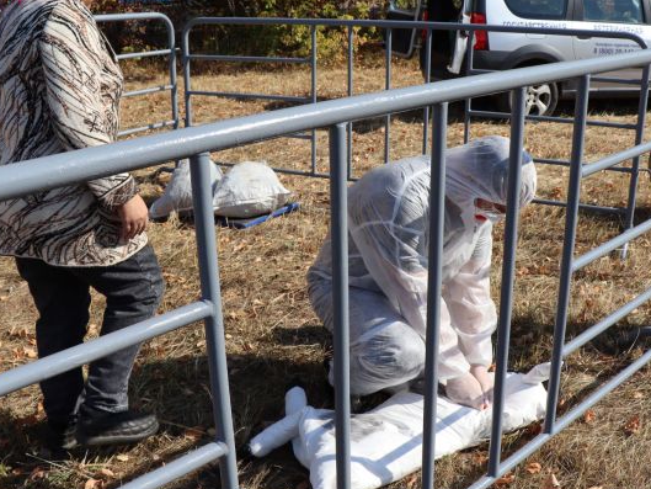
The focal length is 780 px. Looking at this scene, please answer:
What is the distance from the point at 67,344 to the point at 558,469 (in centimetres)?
166

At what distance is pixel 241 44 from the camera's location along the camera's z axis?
1262cm

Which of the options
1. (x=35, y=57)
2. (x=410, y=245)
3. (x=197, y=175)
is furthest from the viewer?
(x=410, y=245)

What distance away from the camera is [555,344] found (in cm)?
236

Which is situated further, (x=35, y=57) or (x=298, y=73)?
(x=298, y=73)

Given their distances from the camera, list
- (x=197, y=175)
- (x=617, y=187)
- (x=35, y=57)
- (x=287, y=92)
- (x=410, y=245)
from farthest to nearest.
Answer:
(x=287, y=92) > (x=617, y=187) > (x=410, y=245) > (x=35, y=57) > (x=197, y=175)

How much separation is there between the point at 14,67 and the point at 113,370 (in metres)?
0.97

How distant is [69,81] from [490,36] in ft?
21.1

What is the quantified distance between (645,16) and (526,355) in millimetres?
6234

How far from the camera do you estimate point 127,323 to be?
2.49 metres

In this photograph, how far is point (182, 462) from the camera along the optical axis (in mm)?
1434

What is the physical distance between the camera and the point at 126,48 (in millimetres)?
12529

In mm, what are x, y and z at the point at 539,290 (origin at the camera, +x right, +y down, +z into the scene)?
(1104, 235, 4009)

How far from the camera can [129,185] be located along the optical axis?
2258 mm

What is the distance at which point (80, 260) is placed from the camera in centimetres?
232

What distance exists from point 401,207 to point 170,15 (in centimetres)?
1159

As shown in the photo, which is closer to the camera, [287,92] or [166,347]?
[166,347]

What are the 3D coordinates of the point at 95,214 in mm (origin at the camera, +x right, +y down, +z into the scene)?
(-671, -87, 2309)

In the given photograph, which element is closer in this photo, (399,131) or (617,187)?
(617,187)

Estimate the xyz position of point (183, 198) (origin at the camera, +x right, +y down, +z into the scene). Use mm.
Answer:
(-931, -301, 5191)

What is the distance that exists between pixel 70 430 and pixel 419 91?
175cm

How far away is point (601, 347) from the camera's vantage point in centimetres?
343

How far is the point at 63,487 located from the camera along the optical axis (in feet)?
8.42
